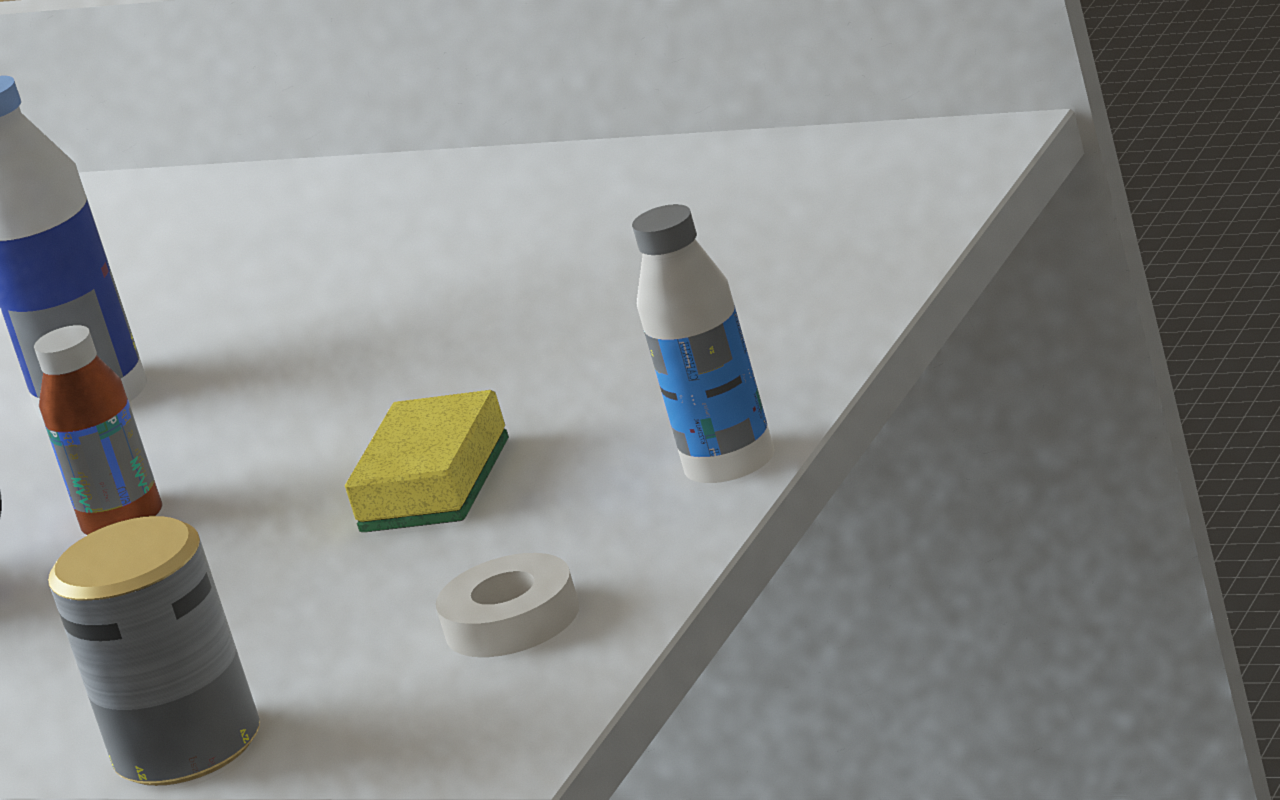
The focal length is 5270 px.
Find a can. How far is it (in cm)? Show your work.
Pixel: (154, 650)
Edge pixels: (112, 524), (196, 777)
Size in pixels = sqrt((196 - 112)^2 + (777 - 524)^2) = 267 px
True size ≈ 12.7 cm
Depth = focal length * true size / size in pixels = 5270 * 12.7 / 267 = 250.7 cm
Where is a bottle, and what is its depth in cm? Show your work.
Pixel: (698, 351)
Edge pixels: (658, 207), (734, 478)
Size in pixels = sqrt((734 - 658)^2 + (478 - 207)^2) = 281 px
True size ≈ 14.3 cm
Depth = focal length * true size / size in pixels = 5270 * 14.3 / 281 = 268.2 cm
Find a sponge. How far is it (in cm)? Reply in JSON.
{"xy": [427, 461], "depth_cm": 268.5}
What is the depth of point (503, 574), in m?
2.573
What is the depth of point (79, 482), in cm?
276.3
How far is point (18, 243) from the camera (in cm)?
287.4
